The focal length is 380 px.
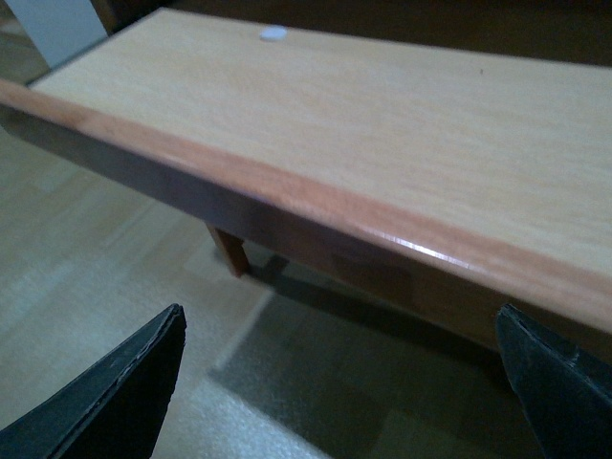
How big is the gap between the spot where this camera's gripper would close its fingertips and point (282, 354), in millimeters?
798

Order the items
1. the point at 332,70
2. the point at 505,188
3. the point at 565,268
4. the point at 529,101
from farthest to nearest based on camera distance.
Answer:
the point at 332,70
the point at 529,101
the point at 505,188
the point at 565,268

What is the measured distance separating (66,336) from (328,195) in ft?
3.421

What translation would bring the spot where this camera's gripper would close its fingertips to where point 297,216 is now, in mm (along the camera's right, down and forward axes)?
(-12, -30, 65)

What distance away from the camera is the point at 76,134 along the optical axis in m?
0.232

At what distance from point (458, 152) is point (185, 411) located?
0.810m

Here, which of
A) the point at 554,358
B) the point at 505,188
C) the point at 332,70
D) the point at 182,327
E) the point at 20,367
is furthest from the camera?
the point at 20,367

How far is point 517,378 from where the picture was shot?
0.092 meters

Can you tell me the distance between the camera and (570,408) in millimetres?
76

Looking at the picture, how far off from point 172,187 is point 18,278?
3.921 ft

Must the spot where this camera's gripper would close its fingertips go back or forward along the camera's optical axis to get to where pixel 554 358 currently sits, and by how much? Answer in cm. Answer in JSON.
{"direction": "back", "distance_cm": 2.1}

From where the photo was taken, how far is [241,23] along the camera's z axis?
0.352 meters

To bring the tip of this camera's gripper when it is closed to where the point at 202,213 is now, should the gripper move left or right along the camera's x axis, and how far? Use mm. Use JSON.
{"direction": "left", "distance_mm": 66}

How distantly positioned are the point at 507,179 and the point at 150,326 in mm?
170

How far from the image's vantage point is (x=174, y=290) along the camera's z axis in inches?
39.42

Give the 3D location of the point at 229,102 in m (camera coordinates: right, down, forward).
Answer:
(-0.054, -0.091, 0.265)

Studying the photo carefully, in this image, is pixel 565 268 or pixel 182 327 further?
pixel 565 268

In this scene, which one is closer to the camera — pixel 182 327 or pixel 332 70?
pixel 182 327

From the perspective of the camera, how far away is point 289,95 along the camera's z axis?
0.262 metres

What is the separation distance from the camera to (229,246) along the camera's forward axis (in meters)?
0.928

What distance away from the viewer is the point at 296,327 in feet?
2.925

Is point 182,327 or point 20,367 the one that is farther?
point 20,367

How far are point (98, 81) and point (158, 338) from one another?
0.994 feet

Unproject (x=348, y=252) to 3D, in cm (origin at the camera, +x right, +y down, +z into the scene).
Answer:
(1.8, 0.8, 16.3)

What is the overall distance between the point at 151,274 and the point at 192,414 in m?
0.408

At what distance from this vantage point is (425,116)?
22.6 cm

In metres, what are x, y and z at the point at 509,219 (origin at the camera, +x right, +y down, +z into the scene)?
(0.089, -0.006, 0.167)
